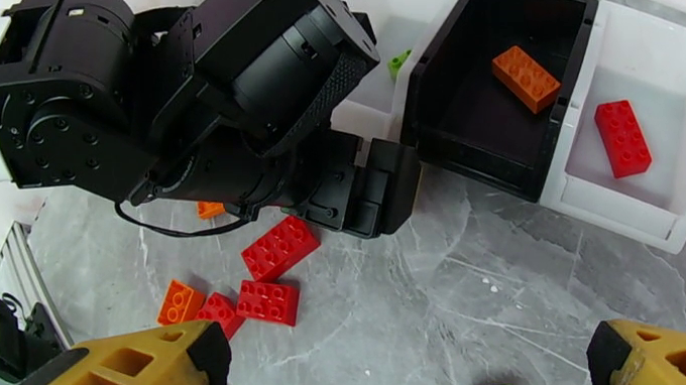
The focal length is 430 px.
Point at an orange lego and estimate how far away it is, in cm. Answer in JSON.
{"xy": [526, 79], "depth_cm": 36.8}
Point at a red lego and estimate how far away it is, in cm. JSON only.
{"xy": [622, 137], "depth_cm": 31.5}
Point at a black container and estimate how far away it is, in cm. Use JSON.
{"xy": [464, 158], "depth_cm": 32.4}
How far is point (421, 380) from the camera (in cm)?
27.4
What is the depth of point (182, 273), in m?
0.36
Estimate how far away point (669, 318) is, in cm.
25.3
